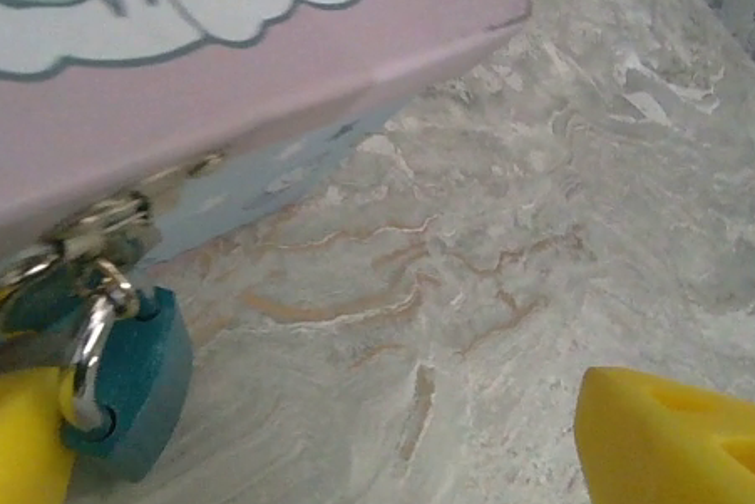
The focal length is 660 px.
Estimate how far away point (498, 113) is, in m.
0.24
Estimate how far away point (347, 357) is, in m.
0.15
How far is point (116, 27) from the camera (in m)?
0.06
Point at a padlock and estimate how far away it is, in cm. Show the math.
Pixel: (128, 375)
Opposite edges: (99, 457), (159, 289)
Apparent size = √((159 − 99)² + (457 − 289)²) = 178 px
Real size ≈ 2.4 cm
Depth = focal length × real size / apparent size = 660 × 2.4 / 178 = 8.9 cm
